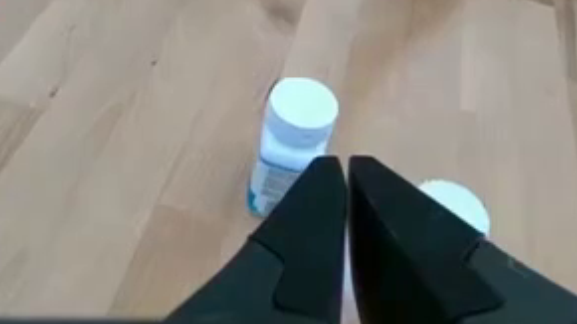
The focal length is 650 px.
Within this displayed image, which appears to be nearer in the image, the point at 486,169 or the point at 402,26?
the point at 486,169

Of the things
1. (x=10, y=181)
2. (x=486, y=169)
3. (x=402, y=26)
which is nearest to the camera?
(x=10, y=181)

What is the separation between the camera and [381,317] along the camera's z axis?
3.54 inches

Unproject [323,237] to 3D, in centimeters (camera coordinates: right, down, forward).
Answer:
(0.4, 0.9, 7.9)

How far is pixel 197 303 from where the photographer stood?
0.064 m

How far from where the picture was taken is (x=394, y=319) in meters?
0.084

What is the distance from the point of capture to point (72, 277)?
360 mm

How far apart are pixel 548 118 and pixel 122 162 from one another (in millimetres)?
338

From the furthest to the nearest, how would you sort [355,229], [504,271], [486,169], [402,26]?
[402,26] → [486,169] → [355,229] → [504,271]

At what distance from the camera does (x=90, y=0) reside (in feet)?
1.641

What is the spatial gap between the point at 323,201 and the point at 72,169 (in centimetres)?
34.1

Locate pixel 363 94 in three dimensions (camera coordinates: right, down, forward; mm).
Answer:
(58, -53, 497)

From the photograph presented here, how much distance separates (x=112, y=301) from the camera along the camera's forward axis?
357mm

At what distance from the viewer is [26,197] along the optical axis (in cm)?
38.4

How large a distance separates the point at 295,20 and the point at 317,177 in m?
0.454

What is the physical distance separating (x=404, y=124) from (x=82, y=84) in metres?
0.237

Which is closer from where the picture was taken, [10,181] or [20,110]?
[10,181]

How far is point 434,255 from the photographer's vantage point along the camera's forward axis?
0.244 ft

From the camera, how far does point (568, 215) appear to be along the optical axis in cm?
46.1

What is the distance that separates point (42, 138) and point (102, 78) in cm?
6.5

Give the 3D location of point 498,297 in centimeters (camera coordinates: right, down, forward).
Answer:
(2.1, 1.3, 6.5)

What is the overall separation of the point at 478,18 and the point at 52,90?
0.384 m

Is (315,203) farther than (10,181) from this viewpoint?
No
